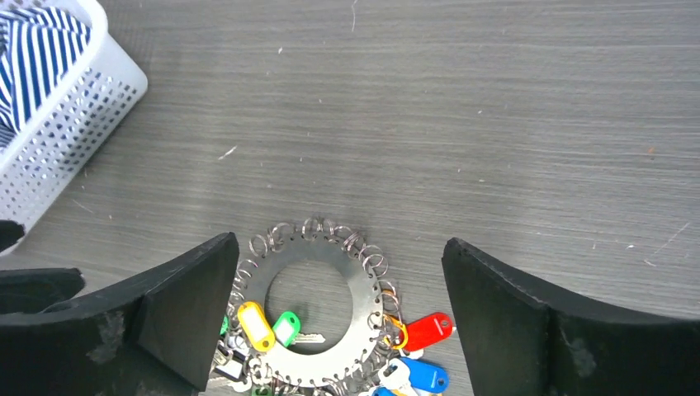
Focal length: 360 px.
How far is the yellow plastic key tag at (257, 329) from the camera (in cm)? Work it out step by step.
Real size ≈ 5.0 cm
Endpoints: (244, 303), (268, 350)
Size in pixels = √((268 − 244)² + (350 − 303)²) = 53 px
Distance = focal length × real size / size in pixels = 360 × 5.0 / 53 = 34.0 cm
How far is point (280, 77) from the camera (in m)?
0.377
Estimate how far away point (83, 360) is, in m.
0.063
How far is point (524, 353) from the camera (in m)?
0.082
